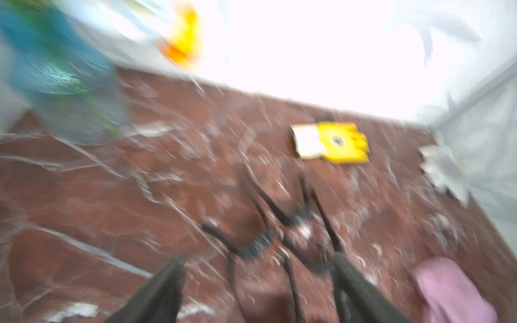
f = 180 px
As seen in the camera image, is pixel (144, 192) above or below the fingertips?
Pixel (144, 192) appears above the fingertips in the camera image.
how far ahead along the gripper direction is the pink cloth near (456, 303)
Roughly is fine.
The forward offset of the pink cloth near (456, 303) from the gripper's fingertips along the gripper's pointing direction is 11 cm.
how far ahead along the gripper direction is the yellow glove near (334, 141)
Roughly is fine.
The forward offset of the yellow glove near (334, 141) from the gripper's fingertips along the gripper's pointing direction is 37 cm.
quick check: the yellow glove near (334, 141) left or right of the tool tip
Measured against the claw, the yellow glove near (334, 141) lies right.
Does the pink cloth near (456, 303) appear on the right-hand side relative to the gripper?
Yes
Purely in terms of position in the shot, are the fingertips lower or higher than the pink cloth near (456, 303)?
The fingertips are higher in the shot.
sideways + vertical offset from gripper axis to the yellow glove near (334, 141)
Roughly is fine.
To line the gripper up with the yellow glove near (334, 141) in its own frame, it should move 20 cm to the right and 8 cm down.
